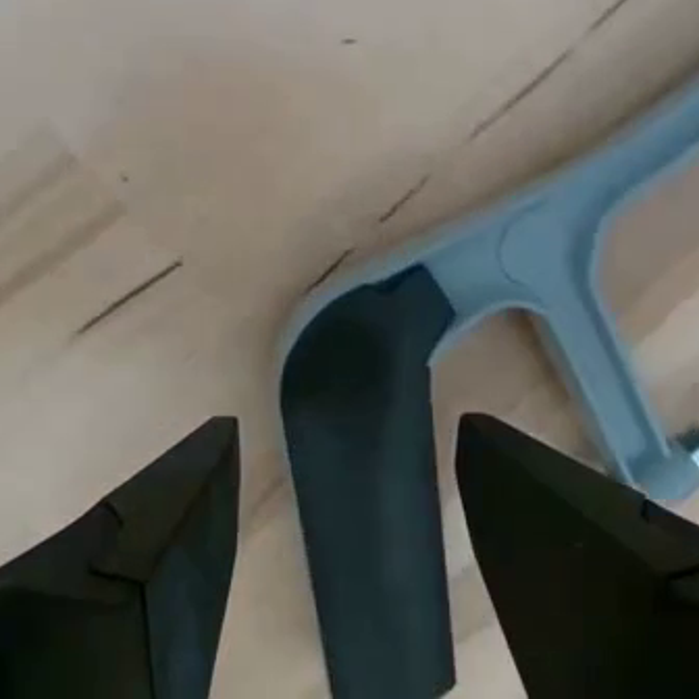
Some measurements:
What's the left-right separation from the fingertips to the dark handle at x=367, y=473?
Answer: Right by 4 millimetres.
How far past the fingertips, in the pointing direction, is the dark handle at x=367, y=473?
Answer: 10 millimetres.
